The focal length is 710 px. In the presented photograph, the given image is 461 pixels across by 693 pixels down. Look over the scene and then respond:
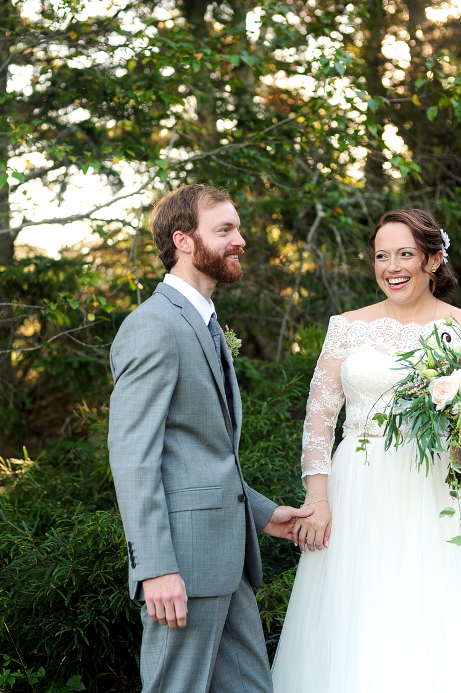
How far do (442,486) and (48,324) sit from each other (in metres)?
4.00

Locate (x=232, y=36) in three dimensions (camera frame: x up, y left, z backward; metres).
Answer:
(2.09, -0.02, -4.76)

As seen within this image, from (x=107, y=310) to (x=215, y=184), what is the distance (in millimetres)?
1692

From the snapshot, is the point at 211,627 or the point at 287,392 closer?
the point at 211,627

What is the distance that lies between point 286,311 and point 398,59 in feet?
7.67

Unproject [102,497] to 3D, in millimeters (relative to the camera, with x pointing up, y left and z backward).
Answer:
(-931, 788, -4397)

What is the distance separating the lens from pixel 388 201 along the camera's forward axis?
6.72 m

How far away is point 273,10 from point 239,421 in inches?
125

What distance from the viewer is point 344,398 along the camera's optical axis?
2992 mm

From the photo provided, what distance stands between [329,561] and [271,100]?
6727 millimetres

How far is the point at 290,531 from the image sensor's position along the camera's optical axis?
9.30ft

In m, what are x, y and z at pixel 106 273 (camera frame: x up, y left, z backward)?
(0.74, 1.26, -7.20)

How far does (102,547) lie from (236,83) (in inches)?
123

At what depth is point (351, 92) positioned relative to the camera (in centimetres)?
432

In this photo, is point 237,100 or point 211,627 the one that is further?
point 237,100

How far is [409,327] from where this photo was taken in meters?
2.90

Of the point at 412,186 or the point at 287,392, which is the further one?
the point at 412,186

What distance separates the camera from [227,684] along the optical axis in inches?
97.5

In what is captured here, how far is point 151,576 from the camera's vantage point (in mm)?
2009

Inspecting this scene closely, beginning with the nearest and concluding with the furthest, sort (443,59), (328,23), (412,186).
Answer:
(443,59)
(328,23)
(412,186)

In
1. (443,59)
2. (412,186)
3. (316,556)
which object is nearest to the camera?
(316,556)

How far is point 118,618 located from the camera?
10.7ft

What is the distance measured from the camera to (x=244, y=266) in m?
6.58
